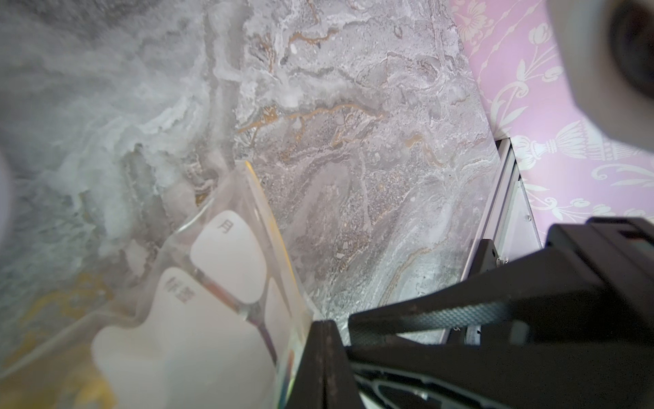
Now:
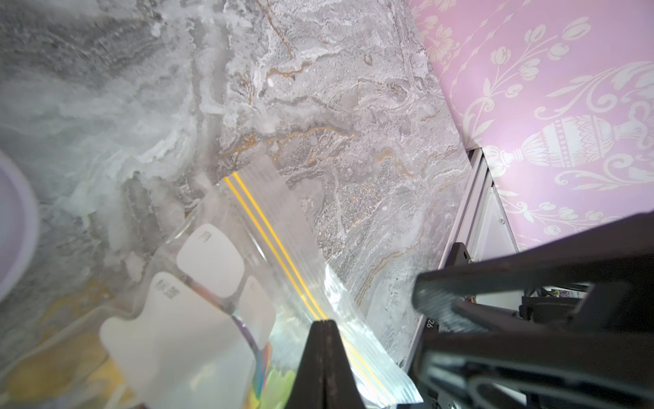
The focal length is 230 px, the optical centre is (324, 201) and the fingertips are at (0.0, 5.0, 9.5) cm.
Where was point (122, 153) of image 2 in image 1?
[121, 120]
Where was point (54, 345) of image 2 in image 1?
[37, 360]
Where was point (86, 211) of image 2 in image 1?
[76, 189]
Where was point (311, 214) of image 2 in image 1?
[336, 203]
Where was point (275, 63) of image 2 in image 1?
[299, 27]
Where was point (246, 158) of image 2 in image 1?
[266, 135]
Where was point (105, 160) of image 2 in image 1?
[101, 128]
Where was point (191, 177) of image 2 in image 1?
[203, 154]
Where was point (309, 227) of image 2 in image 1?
[333, 217]
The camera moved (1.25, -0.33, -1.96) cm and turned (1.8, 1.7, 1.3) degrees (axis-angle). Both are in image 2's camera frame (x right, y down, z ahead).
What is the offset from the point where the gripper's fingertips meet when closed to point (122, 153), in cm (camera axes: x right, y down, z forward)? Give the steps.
Match in image 1: (121, 120)
Lens distortion: small
Without the rotation = (121, 120) rotated by (-1.8, -1.7, -1.3) degrees = (109, 131)
Disparity in y = 131 − 153 = -22 px
Pixels from centre = 131 − 201 = -70 px
Depth = (focal length × move down − pixels from centre × move ahead) ÷ disparity = (230 × (-0.33) − (-70) × (-1.96)) ÷ (-22) = (-75.9 − 137.2) ÷ (-22) = -213.1 ÷ (-22) = 9.7 cm
Right of the camera = (x − centre x) × depth ÷ focal length = (122 − 324) × 9.7 ÷ 230 = -8.5 cm
Down from the camera = (y − centre y) × depth ÷ focal length = (153 − 201) × 9.7 ÷ 230 = -2.0 cm
From the fingertips = (right, down, depth) − fingertips = (-8.5, -2.0, 9.7) − (0.0, 5.0, 9.5) = (-8.5, -7.0, 0.2) cm
Would the fingertips close on that exact spot? no
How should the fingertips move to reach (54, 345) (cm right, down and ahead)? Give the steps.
Match in image 1: (37, 360)
Lens distortion: small
Without the rotation = (37, 360) rotated by (-1.8, -1.7, -1.3) degrees = (16, 385)
Disparity in y = 385 − 345 = 40 px
Pixels from centre = 385 − 201 = 184 px
Depth = (focal length × move down − pixels from centre × move ahead) ÷ disparity = (230 × (-0.33) − 184 × (-1.96)) ÷ 40 = (-75.9 − (-360.64)) ÷ 40 = 284.74 ÷ 40 = 7.1 cm
Right of the camera ≈ -8.4 cm
Down from the camera ≈ 4.2 cm
From the fingertips = (right, down, depth) − fingertips = (-8.4, 4.2, 7.1) − (0.0, 5.0, 9.5) = (-8.4, -0.8, -2.4) cm
Would the fingertips close on that exact spot? no
